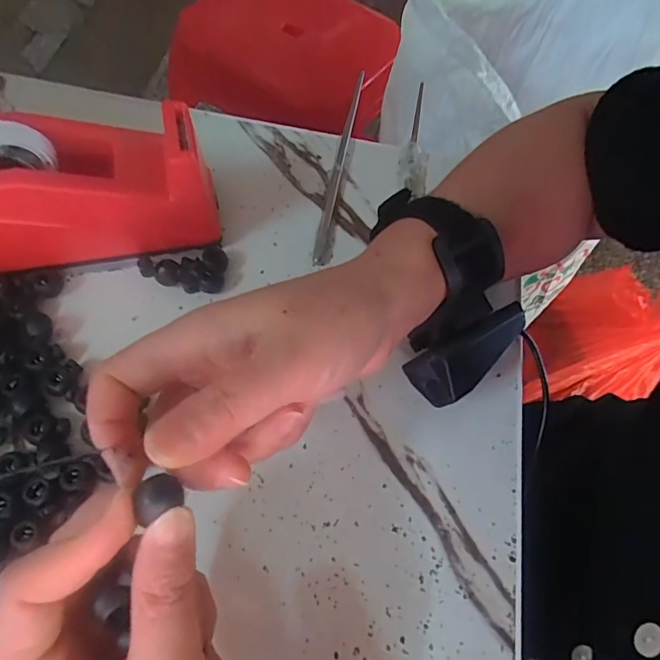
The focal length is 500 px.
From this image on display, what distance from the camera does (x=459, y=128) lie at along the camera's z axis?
1.718 ft

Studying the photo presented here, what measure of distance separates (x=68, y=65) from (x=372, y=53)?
94.8 cm

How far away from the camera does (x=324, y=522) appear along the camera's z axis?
0.245m

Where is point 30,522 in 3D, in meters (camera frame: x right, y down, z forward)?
(-0.136, 0.087, 0.226)

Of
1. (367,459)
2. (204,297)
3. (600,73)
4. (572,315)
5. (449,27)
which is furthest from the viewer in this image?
(572,315)

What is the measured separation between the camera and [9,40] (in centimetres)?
136.6

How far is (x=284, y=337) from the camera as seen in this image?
17.3cm

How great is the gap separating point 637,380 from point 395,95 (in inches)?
26.01

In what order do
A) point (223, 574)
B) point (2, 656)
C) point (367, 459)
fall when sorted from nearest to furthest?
point (2, 656)
point (223, 574)
point (367, 459)

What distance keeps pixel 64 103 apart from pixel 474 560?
1.294 feet

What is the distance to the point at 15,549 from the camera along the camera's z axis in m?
0.220

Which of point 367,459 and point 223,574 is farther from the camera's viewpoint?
point 367,459

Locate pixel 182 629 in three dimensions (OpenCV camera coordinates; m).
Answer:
(-0.045, 0.091, 0.151)

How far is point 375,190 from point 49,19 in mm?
1469

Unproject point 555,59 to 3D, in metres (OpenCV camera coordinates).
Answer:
(0.310, -0.373, 0.685)

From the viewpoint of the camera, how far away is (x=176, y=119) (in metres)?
0.262

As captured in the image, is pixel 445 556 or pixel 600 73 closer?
pixel 445 556

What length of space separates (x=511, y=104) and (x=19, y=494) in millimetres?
461

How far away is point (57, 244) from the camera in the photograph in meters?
0.274

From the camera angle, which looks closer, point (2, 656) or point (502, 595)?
point (2, 656)

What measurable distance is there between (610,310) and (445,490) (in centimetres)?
78.5

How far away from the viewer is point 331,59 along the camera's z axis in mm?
748

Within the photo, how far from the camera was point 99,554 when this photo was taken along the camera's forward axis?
0.152 metres
